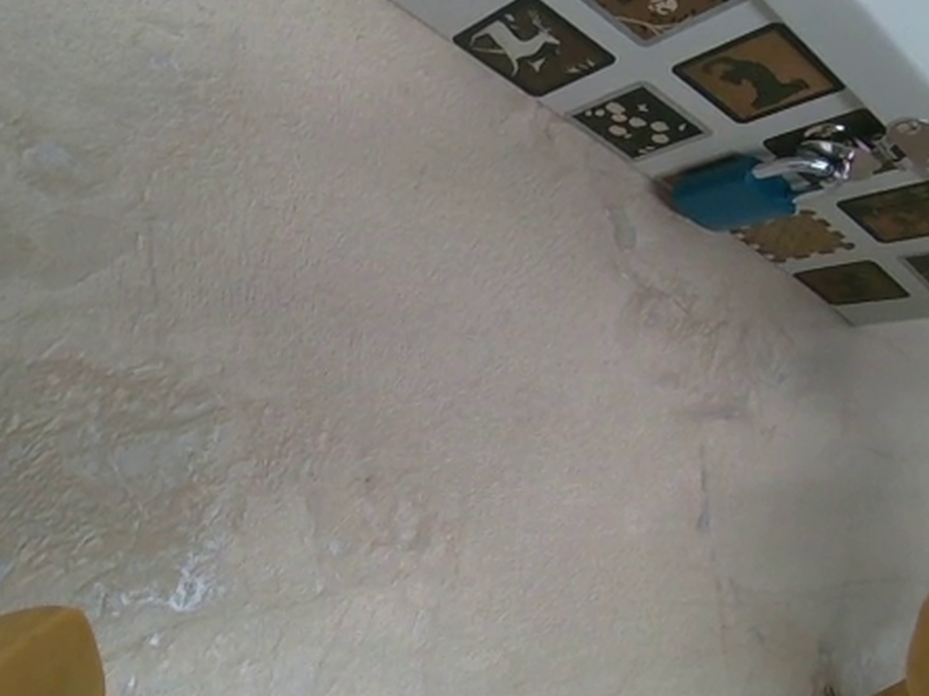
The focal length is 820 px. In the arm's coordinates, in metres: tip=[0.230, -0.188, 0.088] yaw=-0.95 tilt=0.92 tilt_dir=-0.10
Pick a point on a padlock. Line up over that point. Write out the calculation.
Padlock: at (741, 191)
Going straight down, the gripper lands at: (229, 576)
Error right in the image ~ 0.120 m
Error up in the image ~ 0.095 m
Image right, in the arm's axes = (cos(yaw), sin(yaw)) = (cos(-0.95), sin(-0.95)) = (0.582, -0.813)
Image up, in the arm's axes = (-sin(yaw), cos(yaw)) = (0.813, 0.582)
Move = error right * image right + error up * image up = 0.120 * (0.582, -0.813) + 0.095 * (0.813, 0.582) = (0.147, -0.042) m
Goal = tip + move = (0.230, -0.188) + (0.147, -0.042) = (0.377, -0.230) m
Length of the move = sqrt(0.147**2 + (-0.042)**2) = 0.153 m
Lined up before moving (within 0.02 m)? 0.153 >= 0.02, so no
